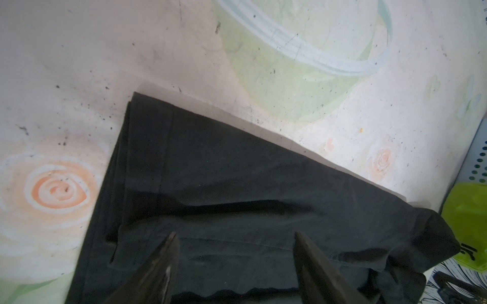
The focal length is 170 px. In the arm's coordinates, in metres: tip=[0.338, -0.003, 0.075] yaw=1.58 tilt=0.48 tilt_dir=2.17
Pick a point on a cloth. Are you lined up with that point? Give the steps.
Cloth: at (237, 184)
Where the gripper would land: (208, 196)
Offset right in the image ≈ 0.027 m
Offset up in the image ≈ 0.005 m
Image right, in the arm's axes = (cos(yaw), sin(yaw)) = (cos(1.58), sin(1.58)) = (-0.009, 1.000)
Image up, in the arm's axes = (-sin(yaw), cos(yaw)) = (-1.000, -0.009)
Move = offset right × image right + offset up × image up = 0.027 × (-0.009, 1.000) + 0.005 × (-1.000, -0.009) = (-0.005, 0.027) m
Goal = tip + move = (0.338, -0.003) + (-0.005, 0.027) = (0.333, 0.024) m
Length of the move = √((-0.005)² + 0.027²) = 0.027 m
Lined up (within 0.02 m)? 0.027 ≥ 0.02, so no
